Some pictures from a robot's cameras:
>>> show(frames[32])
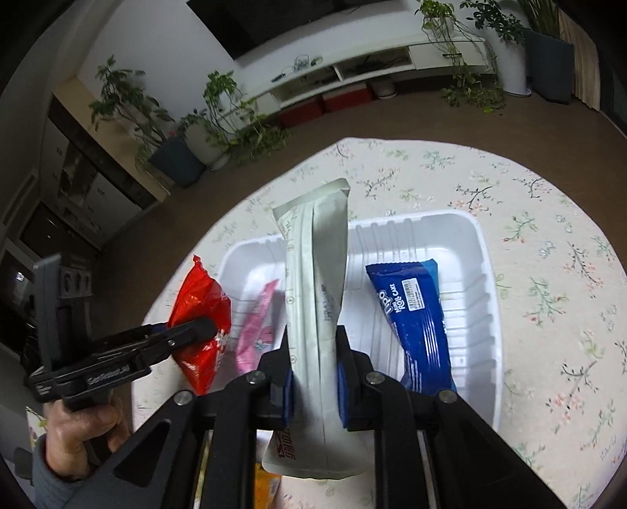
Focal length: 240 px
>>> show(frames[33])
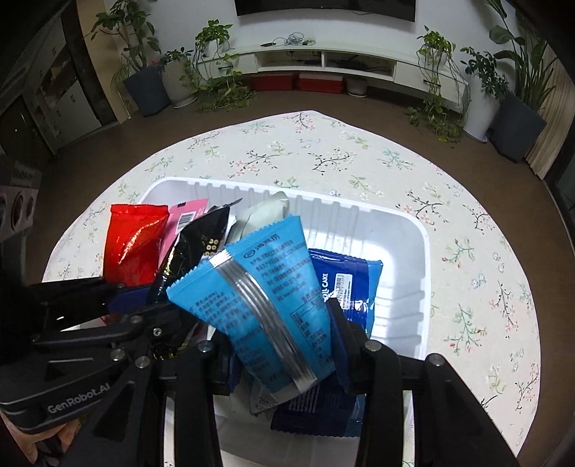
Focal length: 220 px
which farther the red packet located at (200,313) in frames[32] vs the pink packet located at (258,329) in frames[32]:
The pink packet.
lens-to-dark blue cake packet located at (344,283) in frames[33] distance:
13.1 cm.
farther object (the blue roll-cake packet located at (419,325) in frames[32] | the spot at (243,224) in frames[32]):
The spot at (243,224) in frames[32].
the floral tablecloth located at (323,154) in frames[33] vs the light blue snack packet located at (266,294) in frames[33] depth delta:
15.7 cm.
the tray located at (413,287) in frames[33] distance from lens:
13.7 cm.
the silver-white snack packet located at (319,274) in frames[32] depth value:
10.3 cm.
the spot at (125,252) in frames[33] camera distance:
13.9 cm.
